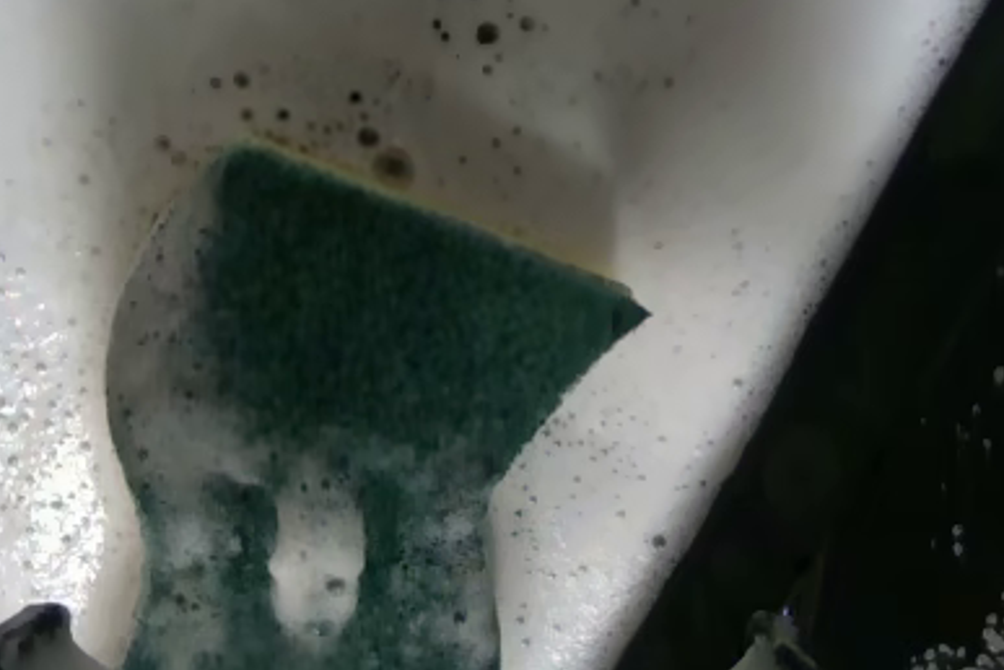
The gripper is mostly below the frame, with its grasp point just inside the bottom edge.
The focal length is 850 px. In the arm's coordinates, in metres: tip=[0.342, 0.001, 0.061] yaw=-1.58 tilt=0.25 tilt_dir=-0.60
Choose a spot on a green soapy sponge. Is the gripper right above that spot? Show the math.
Green soapy sponge: pixel (346, 409)
Where the gripper would land: (365, 513)
Gap right in the image ~ -0.003 m
Gap up in the image ~ 0.017 m
Image right, in the arm's axes = (cos(yaw), sin(yaw)) = (cos(-1.58), sin(-1.58)) = (-0.009, -1.000)
Image up, in the arm's axes = (-sin(yaw), cos(yaw)) = (1.000, -0.009)
Move = gap right * image right + gap up * image up = -0.003 * (-0.009, -1.000) + 0.017 * (1.000, -0.009) = (0.017, 0.003) m
New position = tip + move = (0.342, 0.001) + (0.017, 0.003) = (0.359, 0.004) m
Distance to move = sqrt(0.017**2 + 0.003**2) = 0.017 m
Lined up (within 0.02 m)? 0.017 < 0.02, so yes
